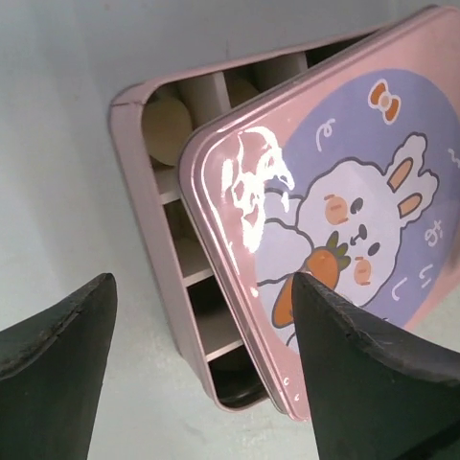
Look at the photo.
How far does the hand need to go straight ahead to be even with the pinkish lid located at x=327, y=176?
0.064 meters forward.
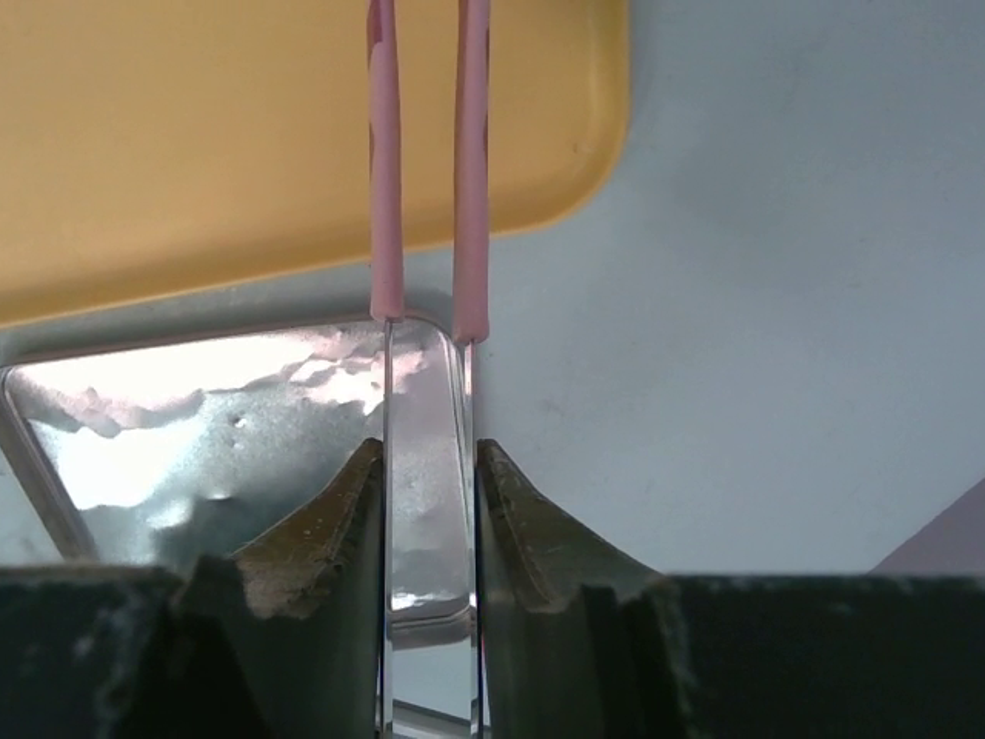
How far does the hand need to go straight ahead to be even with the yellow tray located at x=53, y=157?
0.108 meters forward.
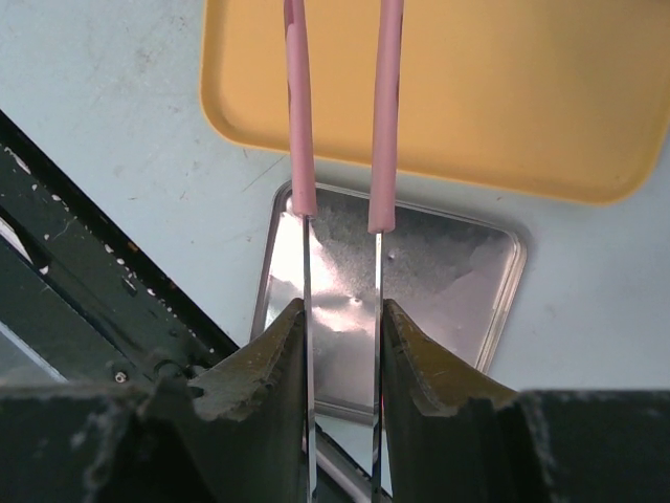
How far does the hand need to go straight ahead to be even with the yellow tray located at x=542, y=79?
0.195 meters forward.
